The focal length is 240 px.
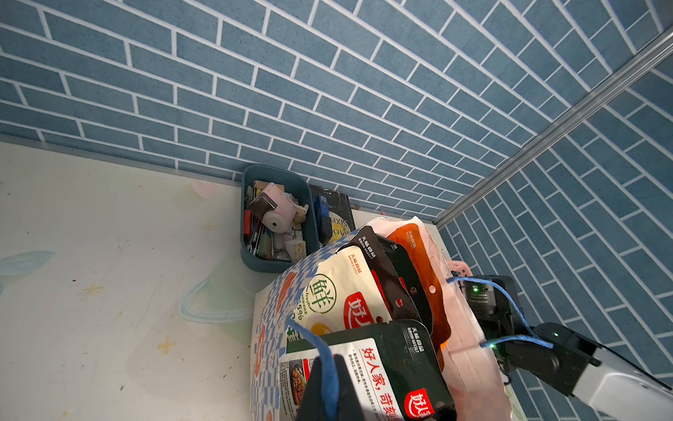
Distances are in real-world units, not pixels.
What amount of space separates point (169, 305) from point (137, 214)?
180mm

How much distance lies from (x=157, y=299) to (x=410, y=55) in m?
0.603

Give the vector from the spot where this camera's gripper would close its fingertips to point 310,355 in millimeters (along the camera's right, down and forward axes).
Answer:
(-17, 59, 116)

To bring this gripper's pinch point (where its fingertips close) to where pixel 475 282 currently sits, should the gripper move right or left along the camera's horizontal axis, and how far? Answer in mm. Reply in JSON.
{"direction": "right", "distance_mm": 228}

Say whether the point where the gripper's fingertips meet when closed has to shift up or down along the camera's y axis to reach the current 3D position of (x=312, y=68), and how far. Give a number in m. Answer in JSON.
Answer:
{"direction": "up", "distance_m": 0.314}

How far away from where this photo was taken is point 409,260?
0.926 ft

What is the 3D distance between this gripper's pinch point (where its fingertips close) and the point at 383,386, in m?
0.134

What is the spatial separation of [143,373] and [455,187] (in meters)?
0.900

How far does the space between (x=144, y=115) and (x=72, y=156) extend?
155 mm

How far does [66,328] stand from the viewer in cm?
32.3

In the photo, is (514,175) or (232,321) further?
(514,175)

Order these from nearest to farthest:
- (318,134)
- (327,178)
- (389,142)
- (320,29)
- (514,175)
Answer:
(320,29) < (318,134) < (389,142) < (327,178) < (514,175)

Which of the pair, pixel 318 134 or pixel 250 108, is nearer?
pixel 250 108

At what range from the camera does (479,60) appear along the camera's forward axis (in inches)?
18.77

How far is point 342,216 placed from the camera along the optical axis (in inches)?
26.04

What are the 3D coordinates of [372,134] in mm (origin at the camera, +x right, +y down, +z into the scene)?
(105, -205, 573)

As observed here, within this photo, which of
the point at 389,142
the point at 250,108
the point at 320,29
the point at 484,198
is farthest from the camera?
the point at 484,198

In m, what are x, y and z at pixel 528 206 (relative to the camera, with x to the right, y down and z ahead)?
(0.594, -0.051, 0.702)

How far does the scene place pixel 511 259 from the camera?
72.6cm

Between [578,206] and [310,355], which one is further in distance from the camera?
[578,206]

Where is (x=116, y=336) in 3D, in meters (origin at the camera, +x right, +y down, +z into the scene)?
(-0.309, 0.152, 0.342)

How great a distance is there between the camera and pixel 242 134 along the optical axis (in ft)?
1.677

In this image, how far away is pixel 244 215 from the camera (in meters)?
0.499

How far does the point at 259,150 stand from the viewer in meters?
0.551

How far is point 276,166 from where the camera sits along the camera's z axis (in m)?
0.597

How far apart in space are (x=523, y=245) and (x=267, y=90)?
2.629ft

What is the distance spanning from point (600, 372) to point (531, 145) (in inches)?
24.76
